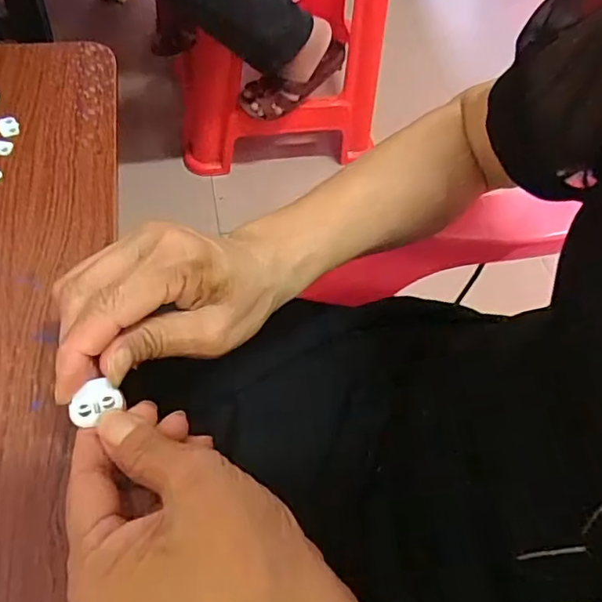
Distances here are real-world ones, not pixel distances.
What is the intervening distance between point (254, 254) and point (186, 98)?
2.963 feet

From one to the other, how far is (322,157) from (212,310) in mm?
921

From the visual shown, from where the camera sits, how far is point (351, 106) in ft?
3.422

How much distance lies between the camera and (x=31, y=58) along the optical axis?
41.9 cm

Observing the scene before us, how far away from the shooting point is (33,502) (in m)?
0.256

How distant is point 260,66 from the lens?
0.896 m

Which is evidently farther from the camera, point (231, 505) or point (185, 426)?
point (185, 426)

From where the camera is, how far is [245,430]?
40.4cm

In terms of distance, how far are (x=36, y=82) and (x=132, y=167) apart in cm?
62.3

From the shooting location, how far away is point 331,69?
96.4 centimetres

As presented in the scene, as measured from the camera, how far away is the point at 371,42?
0.979 metres

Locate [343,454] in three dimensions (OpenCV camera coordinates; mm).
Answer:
(28, 103, 392)

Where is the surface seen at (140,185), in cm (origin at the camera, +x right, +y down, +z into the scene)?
(-30.3, -21.8, 101.1)

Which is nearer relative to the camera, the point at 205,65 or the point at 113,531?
the point at 113,531

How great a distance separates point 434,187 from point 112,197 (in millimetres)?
219

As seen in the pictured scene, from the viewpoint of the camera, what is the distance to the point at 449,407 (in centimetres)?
38.4

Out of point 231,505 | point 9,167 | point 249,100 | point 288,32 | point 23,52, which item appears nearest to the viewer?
point 231,505

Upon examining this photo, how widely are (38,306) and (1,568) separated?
0.435ft

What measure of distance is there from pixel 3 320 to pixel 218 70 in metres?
0.872

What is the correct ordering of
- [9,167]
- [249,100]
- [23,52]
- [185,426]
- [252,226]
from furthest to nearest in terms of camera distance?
[249,100], [23,52], [9,167], [252,226], [185,426]

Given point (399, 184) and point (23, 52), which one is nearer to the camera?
point (399, 184)

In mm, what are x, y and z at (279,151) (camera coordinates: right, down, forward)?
(-47, -313, 1139)

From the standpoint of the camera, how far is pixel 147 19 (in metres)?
1.339
